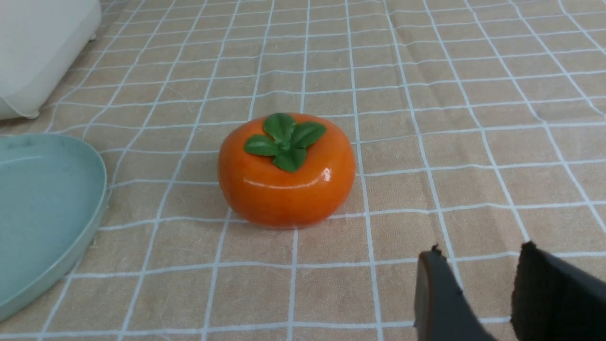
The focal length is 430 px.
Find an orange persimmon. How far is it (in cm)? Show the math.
Pixel: (287, 159)
Edge pixels: (217, 170), (355, 170)
Size in the image = 355 - 217 = 138 px
Actual size ~ 8.4 cm
Depth = focal length * actual size / size in the image = 430 * 8.4 / 138 = 26.2 cm
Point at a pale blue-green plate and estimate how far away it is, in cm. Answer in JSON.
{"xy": [53, 175], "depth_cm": 34.3}
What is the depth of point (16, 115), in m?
0.387
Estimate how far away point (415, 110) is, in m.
0.364
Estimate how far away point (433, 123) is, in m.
0.348
